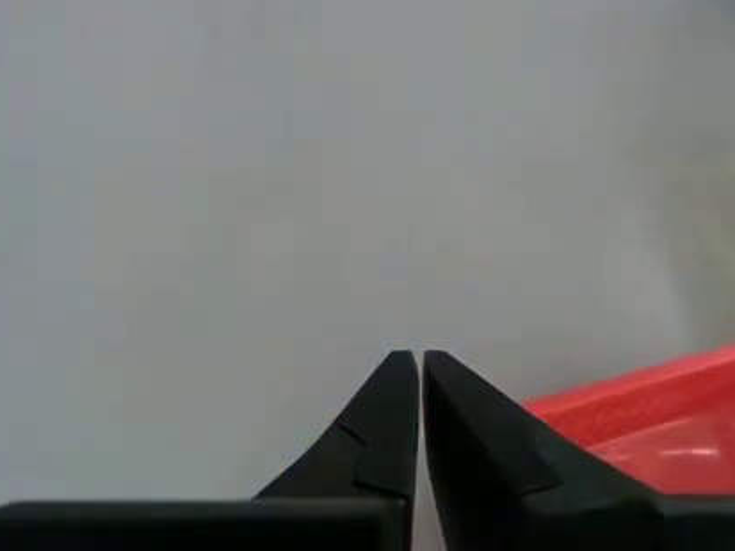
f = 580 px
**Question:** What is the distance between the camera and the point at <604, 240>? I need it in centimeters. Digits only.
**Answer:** 25.6

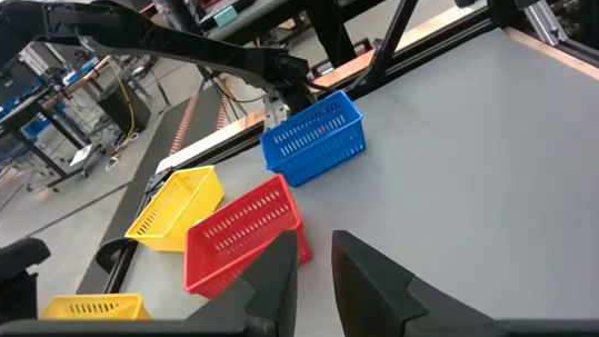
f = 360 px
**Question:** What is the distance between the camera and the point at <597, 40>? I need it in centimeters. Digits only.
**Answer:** 63.0

